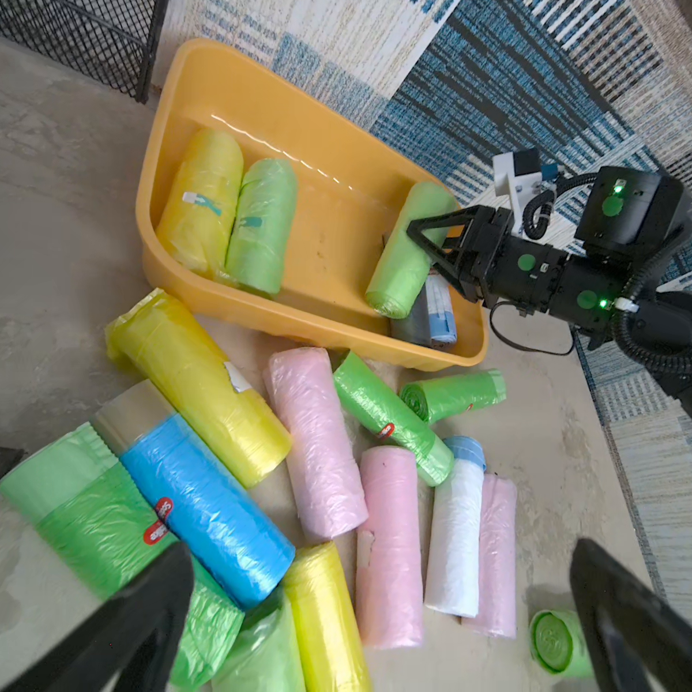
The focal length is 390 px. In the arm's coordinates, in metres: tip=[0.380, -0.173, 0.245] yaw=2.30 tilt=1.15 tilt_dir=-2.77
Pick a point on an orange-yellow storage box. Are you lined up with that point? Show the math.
Orange-yellow storage box: pixel (185, 78)
Spot straight below the gripper: (171, 578)
Gap right in the image ≈ -0.094 m (as if seen from straight overhead; perspective puts the point's pixel right of the landing spot)
Gap up in the image ≈ 0.340 m
Image right, in the arm's axes = (cos(yaw), sin(yaw)) = (cos(2.30), sin(2.30)) = (-0.666, 0.746)
Image up, in the arm's axes = (-sin(yaw), cos(yaw)) = (-0.746, -0.666)
Move = gap right · image right + gap up · image up = -0.094 · (-0.666, 0.746) + 0.340 · (-0.746, -0.666) = (-0.191, -0.297) m
Goal = tip + move = (0.380, -0.173) + (-0.191, -0.297) = (0.189, -0.470) m
Length of the move = √((-0.191)² + (-0.297)²) = 0.353 m
Lined up (within 0.02 m)? 0.353 ≥ 0.02, so no
